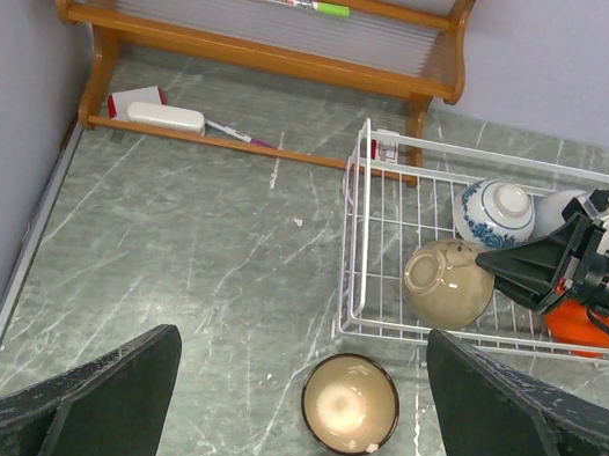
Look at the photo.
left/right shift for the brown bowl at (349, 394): right 0.05 m
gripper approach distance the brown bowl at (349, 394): 0.17 m
